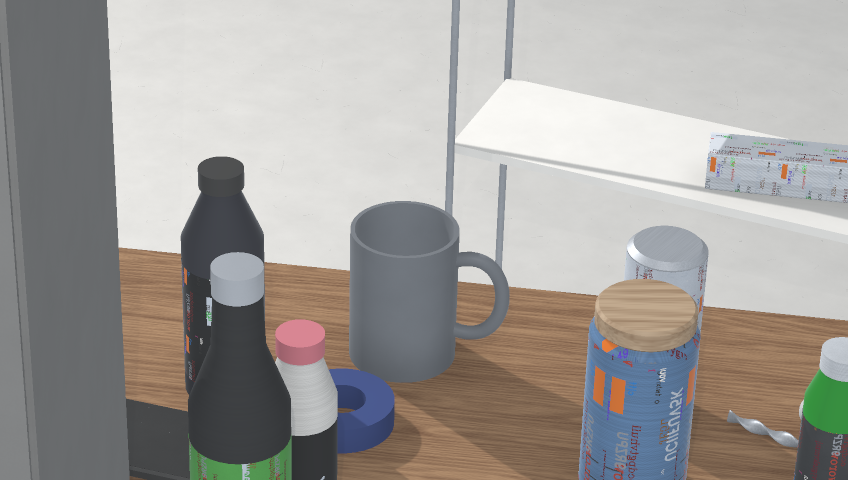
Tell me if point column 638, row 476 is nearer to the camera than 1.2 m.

no

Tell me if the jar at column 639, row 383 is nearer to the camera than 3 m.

yes

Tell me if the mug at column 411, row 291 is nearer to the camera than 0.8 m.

no

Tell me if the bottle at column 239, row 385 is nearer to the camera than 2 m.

yes

